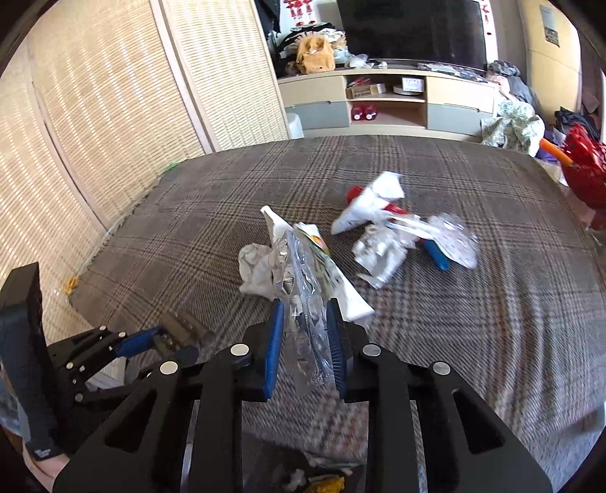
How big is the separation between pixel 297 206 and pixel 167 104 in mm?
617

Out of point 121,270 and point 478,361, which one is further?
point 121,270

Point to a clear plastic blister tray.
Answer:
[307,303]

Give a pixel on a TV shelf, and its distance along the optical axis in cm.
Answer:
(386, 95), 118.4 cm

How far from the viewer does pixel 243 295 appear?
0.24m

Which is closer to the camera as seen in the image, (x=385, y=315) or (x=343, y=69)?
(x=385, y=315)

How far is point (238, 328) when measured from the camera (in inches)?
8.31

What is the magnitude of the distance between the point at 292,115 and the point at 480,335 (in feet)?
4.70

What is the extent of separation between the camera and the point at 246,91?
30.17 inches

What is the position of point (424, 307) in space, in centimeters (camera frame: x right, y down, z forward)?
(11.0, 5.2, 18.5)

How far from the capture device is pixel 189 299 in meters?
0.25

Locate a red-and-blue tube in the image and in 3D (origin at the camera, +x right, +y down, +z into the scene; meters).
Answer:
(436, 254), at (0.133, 0.005, 0.205)

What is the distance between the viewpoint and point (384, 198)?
0.22 m

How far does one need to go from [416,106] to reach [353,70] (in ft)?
1.81

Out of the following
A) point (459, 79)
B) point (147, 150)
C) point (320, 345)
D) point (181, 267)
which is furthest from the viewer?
point (459, 79)

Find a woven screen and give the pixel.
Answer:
(95, 133)

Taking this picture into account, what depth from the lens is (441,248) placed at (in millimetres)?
190

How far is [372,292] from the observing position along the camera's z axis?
0.21 m

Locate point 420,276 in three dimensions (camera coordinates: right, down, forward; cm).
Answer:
(11.6, 2.6, 20.7)

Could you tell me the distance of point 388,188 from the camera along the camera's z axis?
8.82 inches

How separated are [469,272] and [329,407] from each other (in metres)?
0.18
